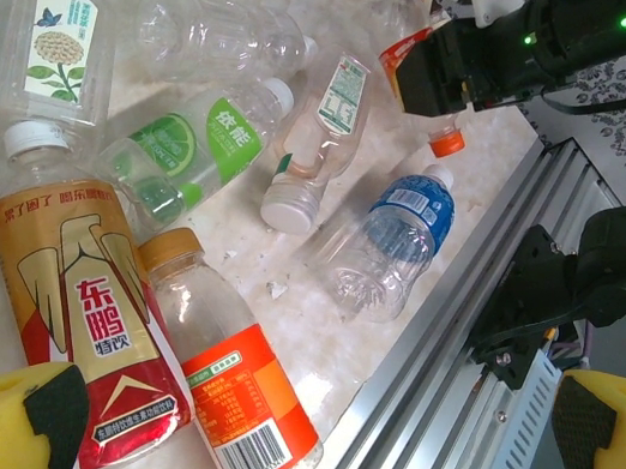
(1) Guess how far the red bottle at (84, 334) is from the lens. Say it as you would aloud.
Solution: Twenty-two centimetres
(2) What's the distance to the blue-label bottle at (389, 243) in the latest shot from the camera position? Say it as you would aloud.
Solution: Thirty-nine centimetres
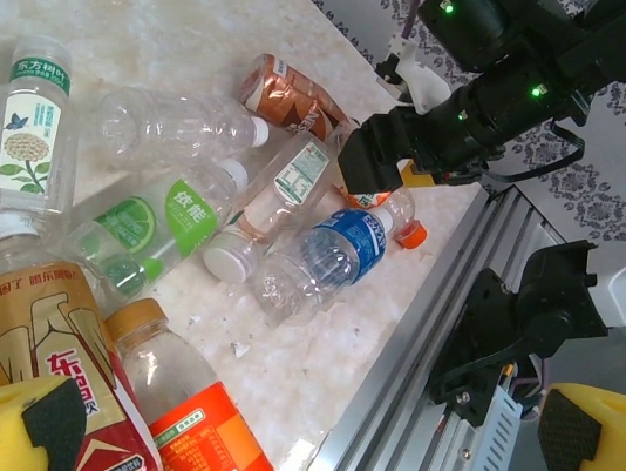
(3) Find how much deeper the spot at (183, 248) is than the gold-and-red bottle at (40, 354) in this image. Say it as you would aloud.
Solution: Nine centimetres
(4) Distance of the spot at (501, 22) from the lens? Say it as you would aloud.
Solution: Thirty-one centimetres
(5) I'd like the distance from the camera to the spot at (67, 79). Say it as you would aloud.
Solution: Thirty-five centimetres
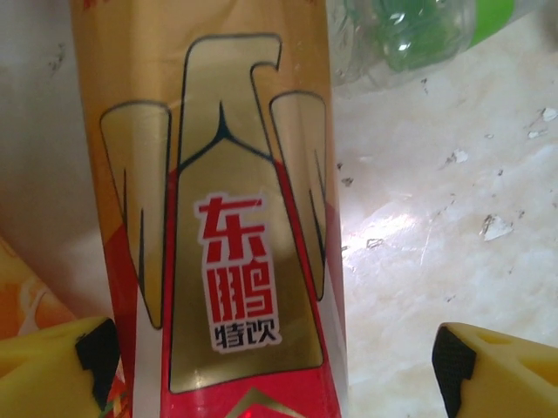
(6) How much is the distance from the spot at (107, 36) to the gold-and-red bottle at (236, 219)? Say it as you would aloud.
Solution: Five centimetres
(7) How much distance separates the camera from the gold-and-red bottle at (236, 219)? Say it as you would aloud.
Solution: Seven centimetres
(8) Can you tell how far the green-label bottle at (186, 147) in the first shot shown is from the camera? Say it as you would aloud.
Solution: Twenty-nine centimetres
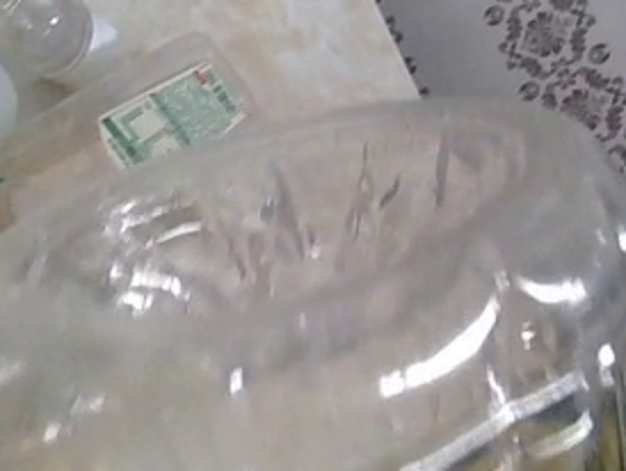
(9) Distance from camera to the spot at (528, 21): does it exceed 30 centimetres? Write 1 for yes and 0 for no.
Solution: 1
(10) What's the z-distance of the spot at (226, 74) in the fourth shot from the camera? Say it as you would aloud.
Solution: Thirty-six centimetres
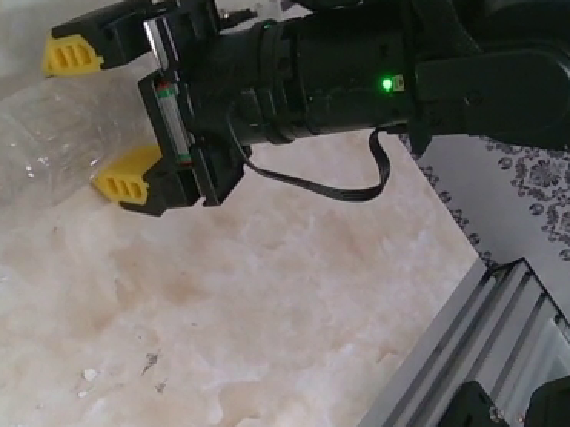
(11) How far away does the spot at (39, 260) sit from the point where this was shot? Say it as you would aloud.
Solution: Thirty-three centimetres
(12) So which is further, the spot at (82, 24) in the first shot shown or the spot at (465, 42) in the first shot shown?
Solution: The spot at (465, 42) in the first shot shown
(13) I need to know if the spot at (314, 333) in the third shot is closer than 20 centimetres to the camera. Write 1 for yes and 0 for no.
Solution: 1
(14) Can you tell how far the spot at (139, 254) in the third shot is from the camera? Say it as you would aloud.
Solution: Eight centimetres
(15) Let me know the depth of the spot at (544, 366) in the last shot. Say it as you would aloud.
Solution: Sixty-two centimetres
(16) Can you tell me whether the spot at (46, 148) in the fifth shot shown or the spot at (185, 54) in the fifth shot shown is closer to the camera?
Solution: The spot at (185, 54) in the fifth shot shown
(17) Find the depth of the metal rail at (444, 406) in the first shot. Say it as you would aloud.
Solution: Forty centimetres
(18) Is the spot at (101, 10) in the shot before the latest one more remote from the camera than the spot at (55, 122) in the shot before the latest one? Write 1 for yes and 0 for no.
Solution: 1
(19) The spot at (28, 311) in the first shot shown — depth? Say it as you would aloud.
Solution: Twenty-two centimetres
